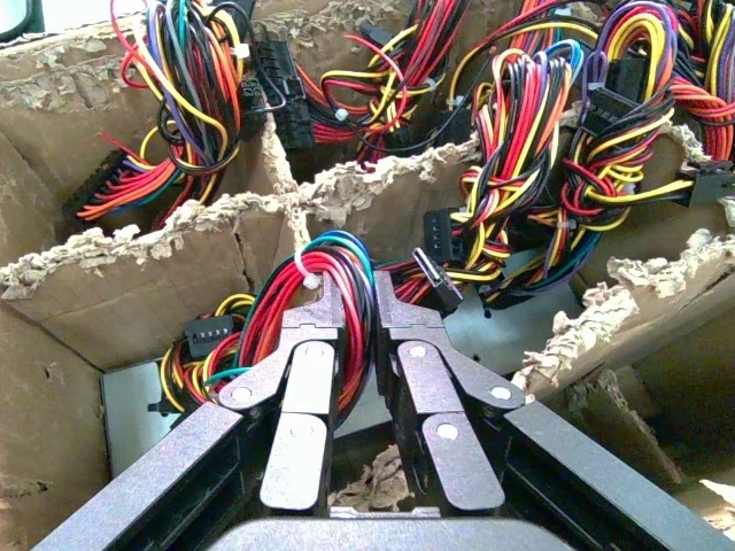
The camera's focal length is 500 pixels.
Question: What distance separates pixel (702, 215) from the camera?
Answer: Its depth is about 0.197 m.

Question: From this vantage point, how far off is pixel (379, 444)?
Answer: I'd say 0.249 m.

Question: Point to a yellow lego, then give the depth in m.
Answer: I'd need a view that shows the yellow lego, and this one doesn't.

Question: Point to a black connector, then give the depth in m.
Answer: (204, 336), 0.196 m

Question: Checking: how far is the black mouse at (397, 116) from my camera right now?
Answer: I can't tell, because I don't see any black mouse.

